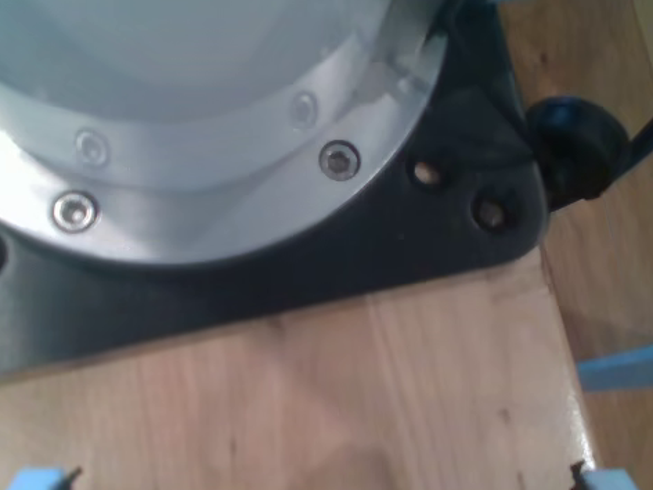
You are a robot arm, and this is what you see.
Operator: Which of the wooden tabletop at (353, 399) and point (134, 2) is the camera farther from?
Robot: The wooden tabletop at (353, 399)
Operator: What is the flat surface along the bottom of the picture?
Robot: A wooden tabletop
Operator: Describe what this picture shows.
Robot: A round, shiny metal base with bolts sits on a black plate on a light wooden surface, with a black round object and cable at the right.
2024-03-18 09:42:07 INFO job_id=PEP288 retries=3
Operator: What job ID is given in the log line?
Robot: PEP288
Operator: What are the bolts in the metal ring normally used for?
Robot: They are used to fasten parts firmly together.
